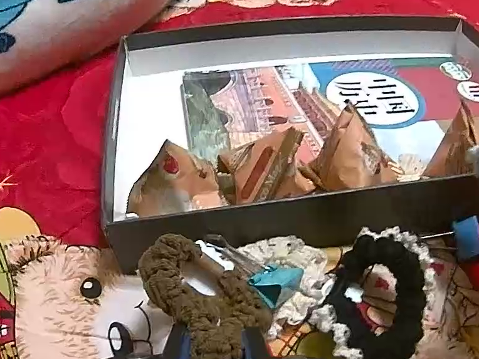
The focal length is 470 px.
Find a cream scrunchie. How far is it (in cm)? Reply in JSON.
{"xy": [296, 257], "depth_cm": 22.6}
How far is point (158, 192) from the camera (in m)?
0.245
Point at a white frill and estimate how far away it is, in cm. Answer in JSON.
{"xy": [383, 307], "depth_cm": 21.8}
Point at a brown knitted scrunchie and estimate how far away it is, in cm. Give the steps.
Location: (202, 301)
Opposite edges: (176, 321), (247, 283)
Size in pixels = √((247 − 176)² + (321 − 283)²) = 81 px
Real size ≈ 2.8 cm
Depth = focal length × real size ÷ size in pixels = 470 × 2.8 ÷ 81 = 16.2 cm
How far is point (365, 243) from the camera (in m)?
0.220
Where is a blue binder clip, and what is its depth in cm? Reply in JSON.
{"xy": [468, 236], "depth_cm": 23.5}
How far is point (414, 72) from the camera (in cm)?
35.9
